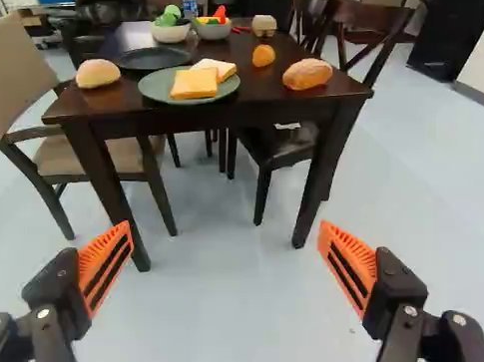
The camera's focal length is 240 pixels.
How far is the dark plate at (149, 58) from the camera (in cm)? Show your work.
Real size ≈ 24.2 cm
Opposite edges: (117, 58), (191, 58)
Size in pixels = 191 − 117 = 74 px
Depth = focal length × real size ÷ size in pixels = 240 × 24.2 ÷ 74 = 78.5 cm
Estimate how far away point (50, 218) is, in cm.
121.9
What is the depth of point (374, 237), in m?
1.136
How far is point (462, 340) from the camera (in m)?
0.092
